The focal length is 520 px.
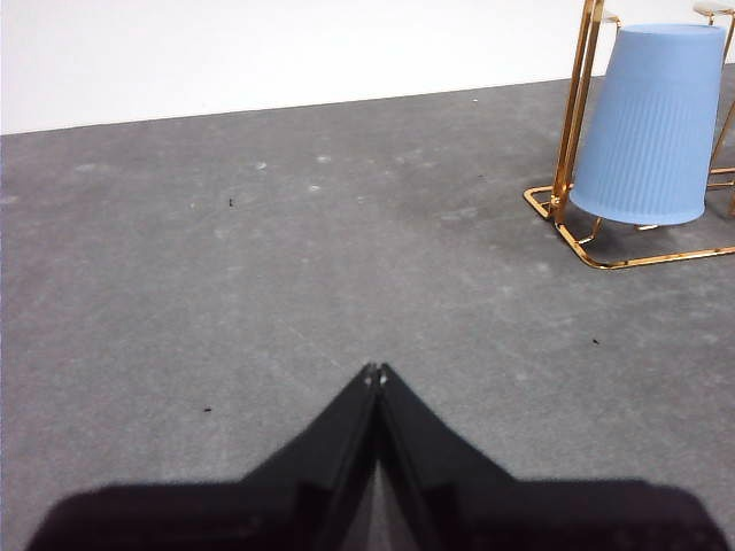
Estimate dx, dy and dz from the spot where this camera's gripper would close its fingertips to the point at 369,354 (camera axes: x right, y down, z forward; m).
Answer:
(-0.004, 0.019, 0.170)

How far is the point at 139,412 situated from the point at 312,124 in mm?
455

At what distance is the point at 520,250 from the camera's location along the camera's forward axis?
387 millimetres

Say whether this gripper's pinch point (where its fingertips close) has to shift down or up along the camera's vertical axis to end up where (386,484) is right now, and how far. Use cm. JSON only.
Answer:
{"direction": "down", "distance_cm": 1.8}

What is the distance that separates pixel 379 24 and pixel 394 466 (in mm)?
688

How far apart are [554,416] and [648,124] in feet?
0.585

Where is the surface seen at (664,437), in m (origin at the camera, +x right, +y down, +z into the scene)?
(0.136, 0.077, 0.248)

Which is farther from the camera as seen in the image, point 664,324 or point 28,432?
point 664,324

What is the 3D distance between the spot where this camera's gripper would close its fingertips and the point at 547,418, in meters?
0.159

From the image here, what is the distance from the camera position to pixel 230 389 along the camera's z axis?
28.5cm

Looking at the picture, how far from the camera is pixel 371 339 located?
1.028 ft

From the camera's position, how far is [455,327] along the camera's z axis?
319mm

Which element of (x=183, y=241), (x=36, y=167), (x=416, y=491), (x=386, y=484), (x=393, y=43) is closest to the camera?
(x=416, y=491)

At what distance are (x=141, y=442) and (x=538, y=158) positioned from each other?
435 millimetres

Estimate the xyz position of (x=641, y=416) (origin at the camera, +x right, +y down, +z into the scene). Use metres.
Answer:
(0.131, 0.069, 0.259)

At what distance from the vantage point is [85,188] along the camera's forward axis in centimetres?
51.2

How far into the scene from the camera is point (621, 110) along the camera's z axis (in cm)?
31.1

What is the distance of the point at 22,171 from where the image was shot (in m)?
0.557

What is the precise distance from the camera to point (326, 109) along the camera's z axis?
2.266 ft

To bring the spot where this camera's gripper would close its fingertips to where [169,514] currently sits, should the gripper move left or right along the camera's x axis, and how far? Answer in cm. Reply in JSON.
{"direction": "left", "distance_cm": 2.1}

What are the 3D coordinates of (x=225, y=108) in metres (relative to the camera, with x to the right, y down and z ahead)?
(-0.201, -0.225, 0.700)

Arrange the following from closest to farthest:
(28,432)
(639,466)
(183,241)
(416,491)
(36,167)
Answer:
(416,491) → (639,466) → (28,432) → (183,241) → (36,167)

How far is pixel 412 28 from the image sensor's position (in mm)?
690

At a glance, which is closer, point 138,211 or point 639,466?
point 639,466

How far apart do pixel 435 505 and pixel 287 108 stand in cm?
69.7

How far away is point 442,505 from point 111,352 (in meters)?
0.299

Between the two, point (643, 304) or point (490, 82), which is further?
point (490, 82)
